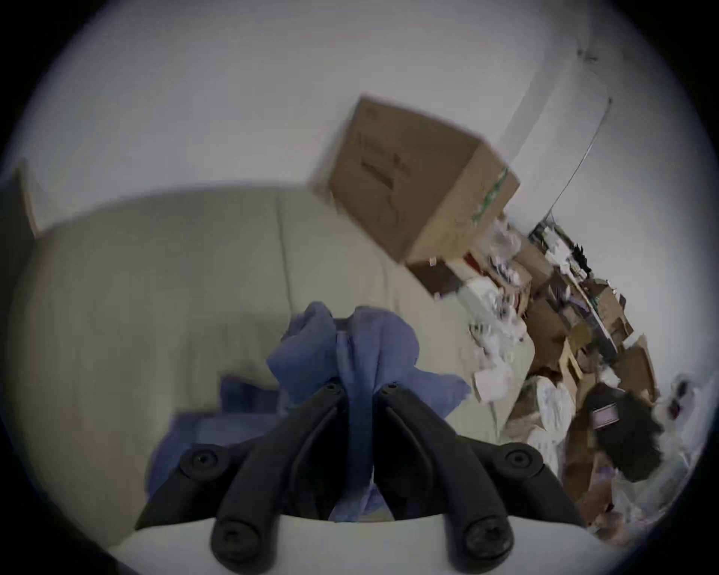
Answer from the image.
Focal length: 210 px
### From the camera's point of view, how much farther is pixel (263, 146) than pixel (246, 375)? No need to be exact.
I'd say 14 inches.

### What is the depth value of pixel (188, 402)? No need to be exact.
9 inches.

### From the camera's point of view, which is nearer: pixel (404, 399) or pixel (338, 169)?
The nearer one is pixel (404, 399).

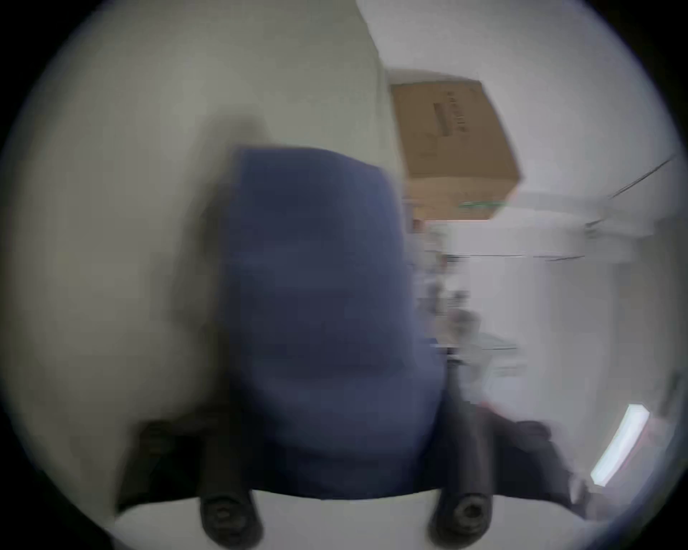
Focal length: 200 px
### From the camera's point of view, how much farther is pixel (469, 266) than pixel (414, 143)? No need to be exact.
I'd say 74 inches.

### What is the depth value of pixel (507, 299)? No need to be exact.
91 inches.

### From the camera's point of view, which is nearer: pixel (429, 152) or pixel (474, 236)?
The nearer one is pixel (429, 152).

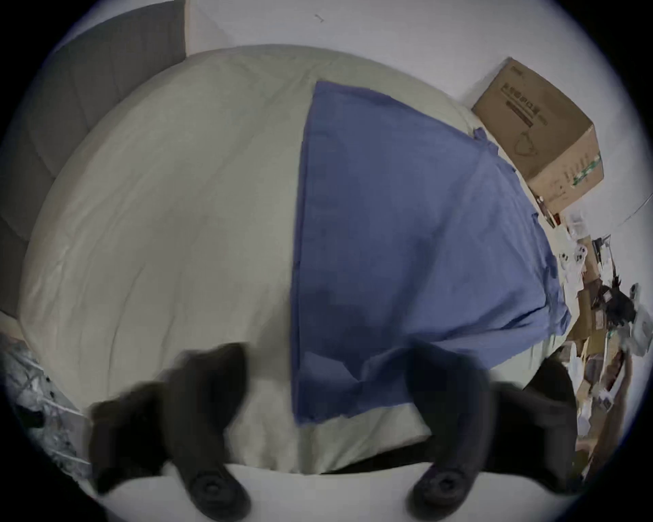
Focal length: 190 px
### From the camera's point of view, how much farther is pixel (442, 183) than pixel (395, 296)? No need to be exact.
I'd say 3 inches.

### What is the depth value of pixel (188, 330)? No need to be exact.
4 inches.

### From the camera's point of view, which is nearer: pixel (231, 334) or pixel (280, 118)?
The nearer one is pixel (231, 334).

